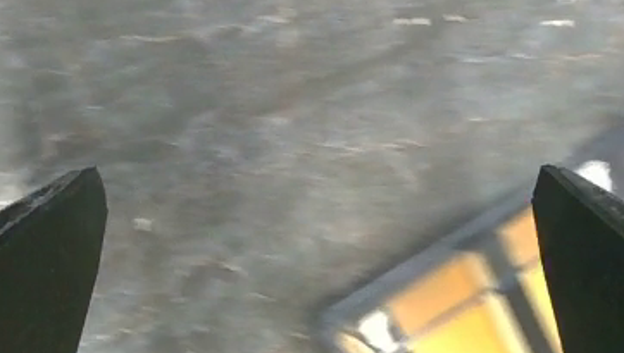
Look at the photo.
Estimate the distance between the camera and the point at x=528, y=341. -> 27.8 centimetres.
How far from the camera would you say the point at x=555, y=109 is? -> 28.6 centimetres.
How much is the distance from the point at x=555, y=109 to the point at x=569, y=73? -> 1.6 centimetres.
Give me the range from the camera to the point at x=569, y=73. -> 28.7 centimetres.
